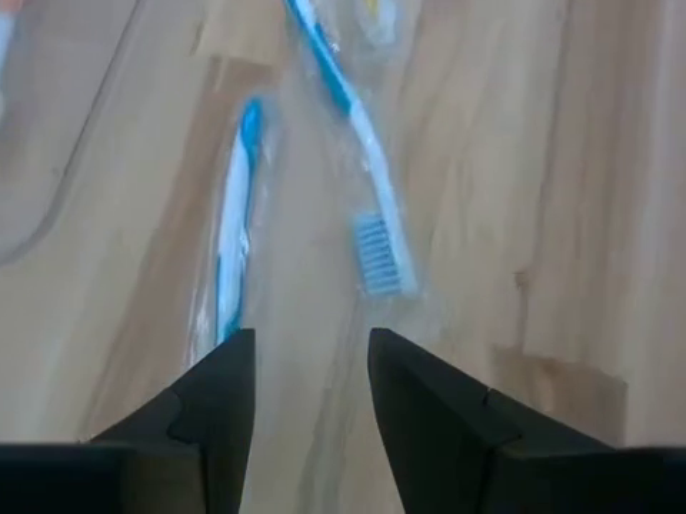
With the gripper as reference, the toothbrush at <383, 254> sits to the right.
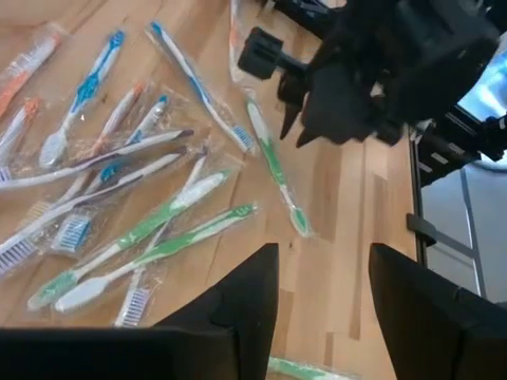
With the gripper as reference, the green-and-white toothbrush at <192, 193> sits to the left.
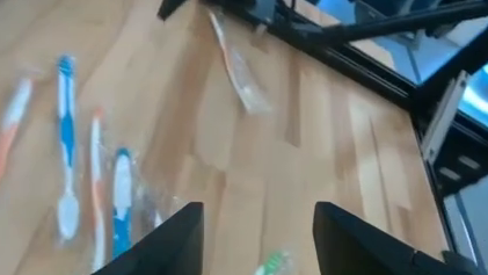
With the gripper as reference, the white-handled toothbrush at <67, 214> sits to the left.
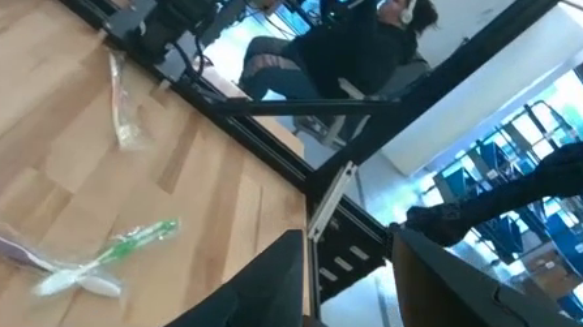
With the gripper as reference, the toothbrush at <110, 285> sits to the left.
